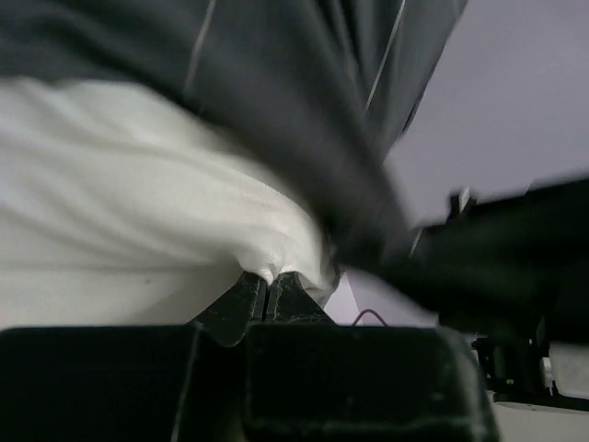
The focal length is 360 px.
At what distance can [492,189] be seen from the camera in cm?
68.8

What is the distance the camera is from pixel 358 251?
163mm

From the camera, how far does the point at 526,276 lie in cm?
14.0

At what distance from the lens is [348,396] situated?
0.030 metres

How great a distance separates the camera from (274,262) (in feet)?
0.431

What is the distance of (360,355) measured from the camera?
0.033 meters

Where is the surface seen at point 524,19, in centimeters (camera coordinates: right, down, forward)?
(37.8, -32.7, 57.1)

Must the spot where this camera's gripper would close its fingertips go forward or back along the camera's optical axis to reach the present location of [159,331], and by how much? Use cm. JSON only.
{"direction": "back", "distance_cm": 11.5}

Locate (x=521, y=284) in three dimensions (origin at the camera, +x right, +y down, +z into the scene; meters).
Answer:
(0.093, 0.024, 0.143)

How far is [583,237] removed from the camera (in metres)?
0.129

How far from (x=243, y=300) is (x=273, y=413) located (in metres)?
0.068

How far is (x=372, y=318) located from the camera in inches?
37.00

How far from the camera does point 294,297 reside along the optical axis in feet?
0.322

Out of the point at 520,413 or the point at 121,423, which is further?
the point at 520,413

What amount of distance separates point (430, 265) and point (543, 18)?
0.628 m

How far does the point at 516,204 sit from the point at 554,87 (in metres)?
0.602

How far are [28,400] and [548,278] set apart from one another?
0.161 m

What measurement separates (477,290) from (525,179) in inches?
24.54

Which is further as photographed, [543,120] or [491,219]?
[543,120]

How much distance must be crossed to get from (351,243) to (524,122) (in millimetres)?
629

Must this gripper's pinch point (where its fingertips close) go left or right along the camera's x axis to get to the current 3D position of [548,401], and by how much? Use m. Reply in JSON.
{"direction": "right", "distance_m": 0.302}

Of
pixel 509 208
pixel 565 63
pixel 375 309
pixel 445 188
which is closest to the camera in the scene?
pixel 509 208

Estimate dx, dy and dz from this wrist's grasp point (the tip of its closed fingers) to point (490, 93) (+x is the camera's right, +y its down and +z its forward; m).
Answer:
(0.363, -0.247, 0.482)

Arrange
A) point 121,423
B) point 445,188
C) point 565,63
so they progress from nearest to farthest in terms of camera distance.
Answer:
1. point 121,423
2. point 565,63
3. point 445,188

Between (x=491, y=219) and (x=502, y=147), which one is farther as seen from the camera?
(x=502, y=147)

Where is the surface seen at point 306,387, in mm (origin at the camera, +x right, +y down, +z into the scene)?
(2, 14, 31)

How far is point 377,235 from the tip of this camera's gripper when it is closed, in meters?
0.045
